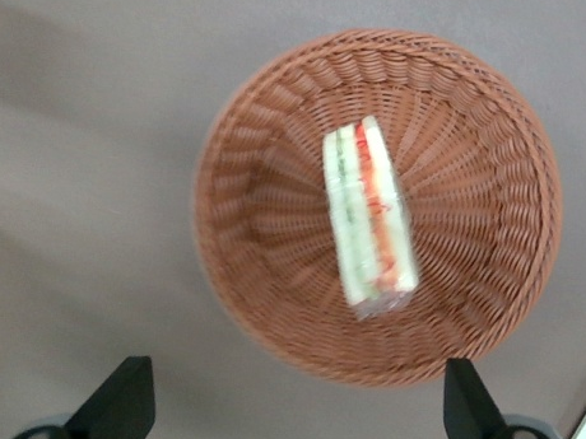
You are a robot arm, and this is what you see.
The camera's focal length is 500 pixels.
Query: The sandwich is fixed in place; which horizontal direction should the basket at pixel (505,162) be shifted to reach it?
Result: left
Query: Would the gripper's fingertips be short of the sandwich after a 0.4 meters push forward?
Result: nope
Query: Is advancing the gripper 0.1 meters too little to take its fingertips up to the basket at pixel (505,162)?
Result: yep
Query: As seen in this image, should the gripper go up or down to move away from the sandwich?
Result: down
